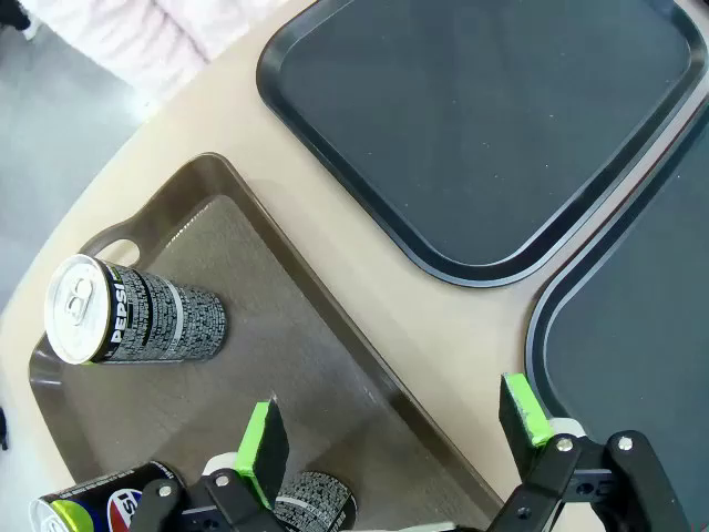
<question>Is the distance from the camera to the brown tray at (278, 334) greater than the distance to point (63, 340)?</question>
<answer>yes</answer>
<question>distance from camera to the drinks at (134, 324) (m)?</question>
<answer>The depth is 0.165 meters.</answer>
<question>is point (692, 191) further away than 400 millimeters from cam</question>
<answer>no</answer>
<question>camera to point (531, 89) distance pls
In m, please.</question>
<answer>0.242 meters, roughly.</answer>
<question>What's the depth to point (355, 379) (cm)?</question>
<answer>24.2 centimeters or so.</answer>
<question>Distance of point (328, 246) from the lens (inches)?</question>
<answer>I'd say 10.1 inches.</answer>
